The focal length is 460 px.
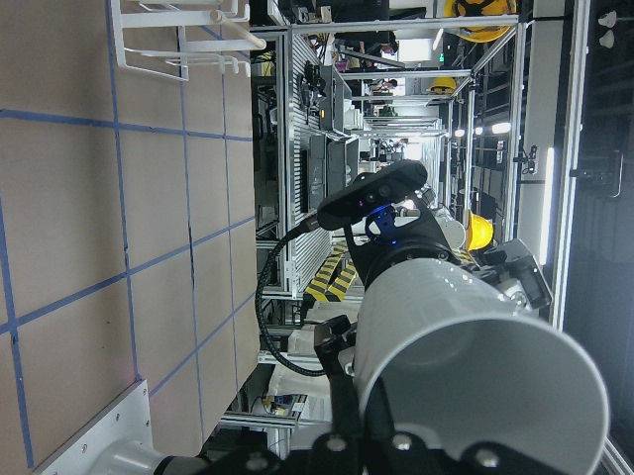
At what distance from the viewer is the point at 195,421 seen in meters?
1.044

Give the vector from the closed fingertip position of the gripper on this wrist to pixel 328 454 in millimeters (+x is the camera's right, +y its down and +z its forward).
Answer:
(-10, -6, -51)

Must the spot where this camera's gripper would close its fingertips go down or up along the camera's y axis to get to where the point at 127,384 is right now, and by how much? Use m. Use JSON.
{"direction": "down", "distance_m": 0.185}

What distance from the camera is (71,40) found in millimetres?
616

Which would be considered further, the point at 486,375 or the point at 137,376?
the point at 137,376

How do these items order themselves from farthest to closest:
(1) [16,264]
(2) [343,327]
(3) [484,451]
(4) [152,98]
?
(4) [152,98] > (1) [16,264] > (2) [343,327] > (3) [484,451]

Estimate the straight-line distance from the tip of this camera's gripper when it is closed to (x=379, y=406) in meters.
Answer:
0.027

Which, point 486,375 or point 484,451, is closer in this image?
point 484,451

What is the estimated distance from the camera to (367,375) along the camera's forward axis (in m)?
0.138

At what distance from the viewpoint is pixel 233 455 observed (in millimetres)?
108

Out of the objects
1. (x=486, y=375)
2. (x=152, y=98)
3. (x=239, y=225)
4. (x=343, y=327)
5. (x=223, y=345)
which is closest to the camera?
(x=486, y=375)

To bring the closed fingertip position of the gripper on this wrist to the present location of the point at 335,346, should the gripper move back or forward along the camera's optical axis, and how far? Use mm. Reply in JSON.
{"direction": "forward", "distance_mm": 91}

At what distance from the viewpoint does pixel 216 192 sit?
113.3 cm

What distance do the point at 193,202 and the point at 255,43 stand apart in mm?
358

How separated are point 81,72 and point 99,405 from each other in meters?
0.488

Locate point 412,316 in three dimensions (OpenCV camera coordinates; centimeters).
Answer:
(2.7, 2.3, 13.5)

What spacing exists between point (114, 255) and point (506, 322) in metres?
0.677

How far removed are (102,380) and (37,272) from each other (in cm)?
22.1

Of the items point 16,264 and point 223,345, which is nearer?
point 16,264

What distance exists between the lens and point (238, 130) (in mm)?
1278

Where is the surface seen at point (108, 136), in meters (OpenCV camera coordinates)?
(-0.323, -0.158, 0.703)

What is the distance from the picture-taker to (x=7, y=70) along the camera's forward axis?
515 mm

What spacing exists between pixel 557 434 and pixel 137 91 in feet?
2.628

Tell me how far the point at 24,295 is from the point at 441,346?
1.737ft

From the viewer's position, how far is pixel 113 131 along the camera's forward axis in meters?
0.714

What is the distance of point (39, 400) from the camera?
573 mm

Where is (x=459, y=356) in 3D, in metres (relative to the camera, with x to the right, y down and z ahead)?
(0.062, 0.053, 0.205)
